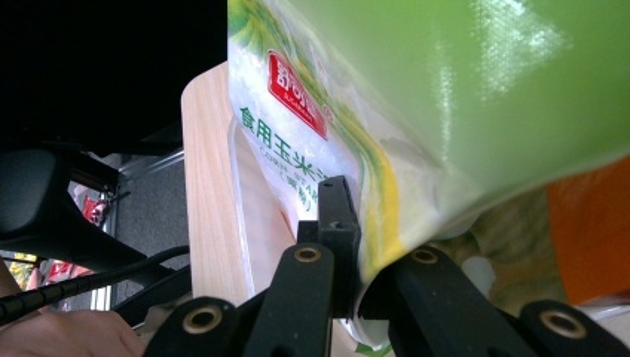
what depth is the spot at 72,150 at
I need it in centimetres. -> 107
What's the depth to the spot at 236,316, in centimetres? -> 6
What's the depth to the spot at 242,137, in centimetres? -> 18
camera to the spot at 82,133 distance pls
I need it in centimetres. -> 97
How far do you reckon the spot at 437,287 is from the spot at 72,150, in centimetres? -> 131
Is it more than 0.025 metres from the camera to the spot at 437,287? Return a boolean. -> True
